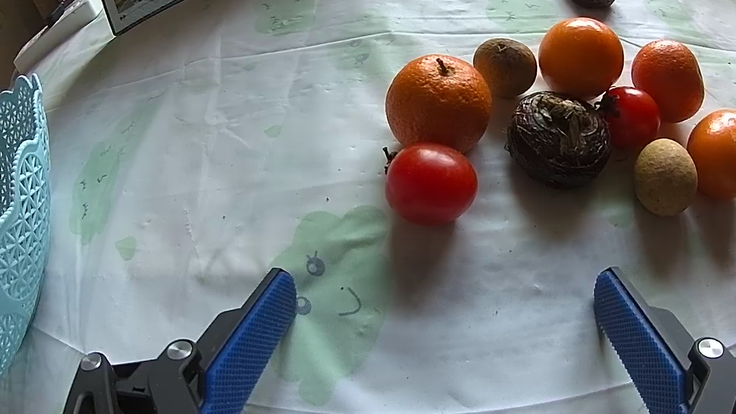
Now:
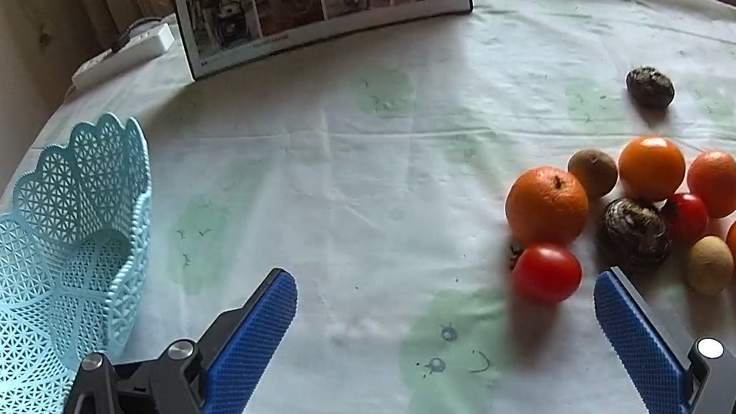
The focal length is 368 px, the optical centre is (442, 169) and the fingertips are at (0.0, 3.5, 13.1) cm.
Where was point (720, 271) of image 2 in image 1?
[680, 182]
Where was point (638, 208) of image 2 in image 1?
[557, 99]
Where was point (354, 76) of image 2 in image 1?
[257, 1]
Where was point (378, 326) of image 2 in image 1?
[240, 258]
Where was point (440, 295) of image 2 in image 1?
[307, 218]
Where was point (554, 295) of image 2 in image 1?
[439, 210]
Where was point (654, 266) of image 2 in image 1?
[586, 176]
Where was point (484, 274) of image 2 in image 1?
[361, 190]
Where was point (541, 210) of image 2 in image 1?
[421, 103]
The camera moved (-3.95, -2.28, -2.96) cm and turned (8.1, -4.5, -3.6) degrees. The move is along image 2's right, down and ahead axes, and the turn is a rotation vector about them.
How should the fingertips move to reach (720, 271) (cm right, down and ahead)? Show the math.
In image 1: (680, 182)
Lens distortion: too large to triangulate
Estimated depth ≈ 13.2 cm
Right of the camera ≈ 13.1 cm
Down from the camera ≈ 4.8 cm
Offset = (right, down, depth) - fingertips = (13.1, 4.8, 13.2) - (0.0, 3.5, 13.1) = (13.1, 1.3, 0.1) cm
Between the fingers? no
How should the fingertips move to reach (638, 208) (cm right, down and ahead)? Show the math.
In image 1: (557, 99)
Lens distortion: too large to triangulate
Estimated depth ≈ 15.8 cm
Right of the camera ≈ 9.4 cm
Down from the camera ≈ 1.9 cm
Offset = (right, down, depth) - fingertips = (9.4, 1.9, 15.8) - (0.0, 3.5, 13.1) = (9.4, -1.6, 2.7) cm
Between the fingers? no
